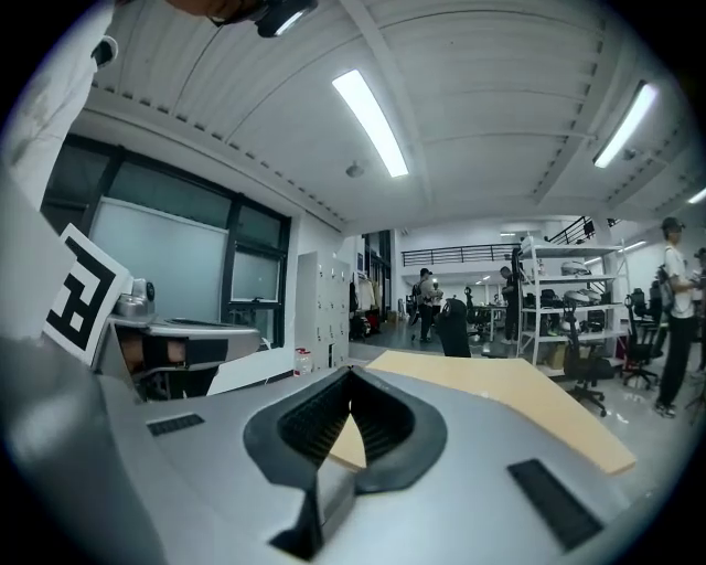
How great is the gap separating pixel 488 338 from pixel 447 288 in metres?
2.134

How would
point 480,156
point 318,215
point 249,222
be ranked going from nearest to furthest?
point 480,156, point 249,222, point 318,215

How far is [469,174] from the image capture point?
68.52 inches

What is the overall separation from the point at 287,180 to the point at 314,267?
1342mm

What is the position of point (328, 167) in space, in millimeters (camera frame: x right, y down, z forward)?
(-318, -1508, 1874)

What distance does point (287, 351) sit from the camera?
234.3 centimetres

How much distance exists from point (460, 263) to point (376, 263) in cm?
256.2

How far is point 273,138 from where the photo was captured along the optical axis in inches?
53.15

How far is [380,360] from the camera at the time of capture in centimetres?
102.9

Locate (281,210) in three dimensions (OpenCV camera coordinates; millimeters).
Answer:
(-1121, -1176, 2394)

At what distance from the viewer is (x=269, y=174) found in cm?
184.1

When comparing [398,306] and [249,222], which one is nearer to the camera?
[249,222]

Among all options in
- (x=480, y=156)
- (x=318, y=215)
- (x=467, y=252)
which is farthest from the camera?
(x=467, y=252)

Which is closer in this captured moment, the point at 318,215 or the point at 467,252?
the point at 318,215

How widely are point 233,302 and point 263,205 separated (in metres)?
1.481

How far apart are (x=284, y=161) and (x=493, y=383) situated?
275.1cm

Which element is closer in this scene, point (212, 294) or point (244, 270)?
point (212, 294)

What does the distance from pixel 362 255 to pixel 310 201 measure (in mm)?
2093

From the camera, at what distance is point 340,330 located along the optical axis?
2.602m

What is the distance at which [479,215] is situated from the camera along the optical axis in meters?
2.233

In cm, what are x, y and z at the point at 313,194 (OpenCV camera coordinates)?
(-62.8, -144.4, 245.7)

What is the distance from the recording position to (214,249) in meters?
1.692

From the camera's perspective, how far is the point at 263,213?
2273 mm
